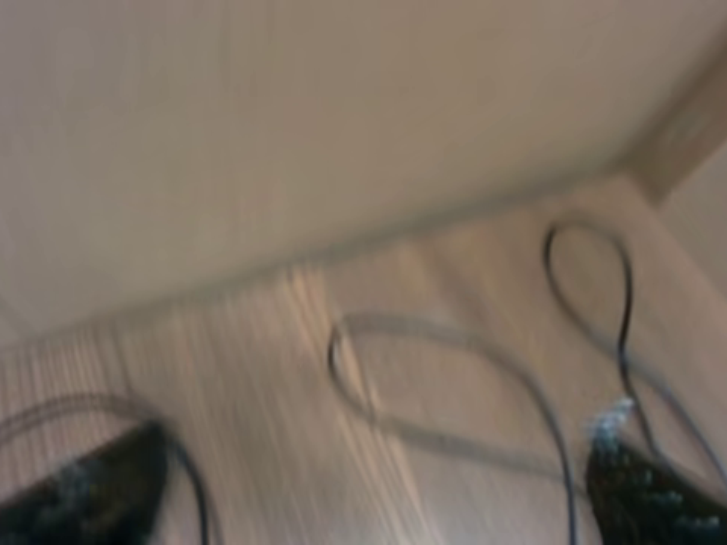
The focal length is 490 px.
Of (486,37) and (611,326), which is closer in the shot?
(486,37)

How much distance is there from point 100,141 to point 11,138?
0.125 ft

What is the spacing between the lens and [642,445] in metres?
0.398

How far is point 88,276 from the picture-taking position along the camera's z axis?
1.152ft

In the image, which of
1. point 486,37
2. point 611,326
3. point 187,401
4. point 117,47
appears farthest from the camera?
point 611,326

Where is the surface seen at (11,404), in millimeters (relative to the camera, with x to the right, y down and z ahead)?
(-250, 94, 356)

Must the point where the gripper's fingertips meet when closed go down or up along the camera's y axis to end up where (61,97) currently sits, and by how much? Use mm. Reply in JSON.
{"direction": "up", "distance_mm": 115}

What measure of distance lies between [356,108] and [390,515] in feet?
0.926

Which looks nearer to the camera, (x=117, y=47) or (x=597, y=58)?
(x=117, y=47)

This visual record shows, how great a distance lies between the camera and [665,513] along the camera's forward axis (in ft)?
0.233

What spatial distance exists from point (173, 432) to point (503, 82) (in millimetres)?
350

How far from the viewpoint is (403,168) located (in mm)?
399

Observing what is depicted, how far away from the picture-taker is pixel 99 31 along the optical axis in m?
0.212

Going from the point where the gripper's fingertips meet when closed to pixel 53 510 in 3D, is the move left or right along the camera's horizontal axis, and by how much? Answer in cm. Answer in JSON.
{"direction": "left", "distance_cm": 4.5}

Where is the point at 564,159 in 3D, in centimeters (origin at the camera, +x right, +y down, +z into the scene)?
(20.6, -11.6, 49.6)

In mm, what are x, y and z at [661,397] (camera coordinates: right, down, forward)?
(264, 111, 422)

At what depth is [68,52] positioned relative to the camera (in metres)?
0.214

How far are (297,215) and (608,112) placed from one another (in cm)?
30.8

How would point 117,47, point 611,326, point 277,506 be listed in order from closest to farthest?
point 117,47 < point 277,506 < point 611,326

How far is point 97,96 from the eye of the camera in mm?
237

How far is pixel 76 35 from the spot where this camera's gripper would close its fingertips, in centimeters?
21.4

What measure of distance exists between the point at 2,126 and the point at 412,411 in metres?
0.314

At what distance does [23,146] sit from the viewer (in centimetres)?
24.4

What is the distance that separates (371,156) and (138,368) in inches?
9.39

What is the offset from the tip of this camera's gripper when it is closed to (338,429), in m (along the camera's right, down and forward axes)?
(-0.021, 0.085, 0.280)

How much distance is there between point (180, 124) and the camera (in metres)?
0.272

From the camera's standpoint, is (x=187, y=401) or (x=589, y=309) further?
(x=589, y=309)
